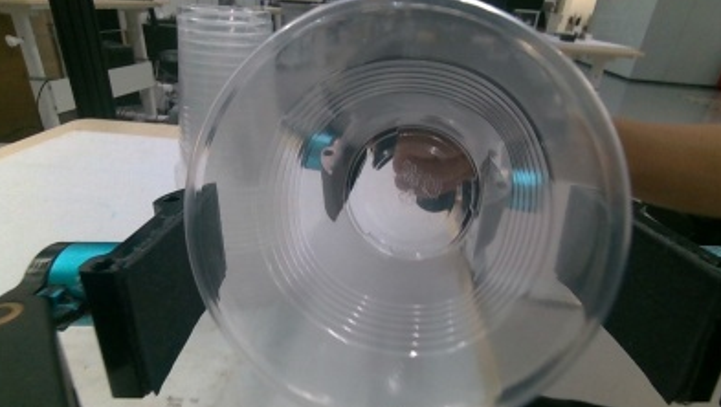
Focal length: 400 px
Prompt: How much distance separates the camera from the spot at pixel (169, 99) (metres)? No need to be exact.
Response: 2.84 m

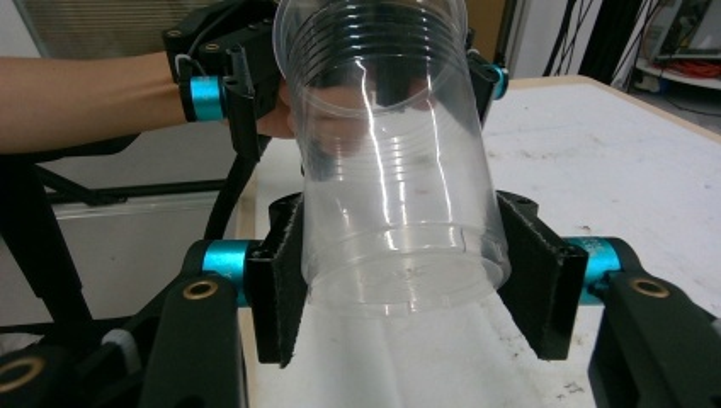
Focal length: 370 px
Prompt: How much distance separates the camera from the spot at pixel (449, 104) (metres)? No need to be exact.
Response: 0.09 m

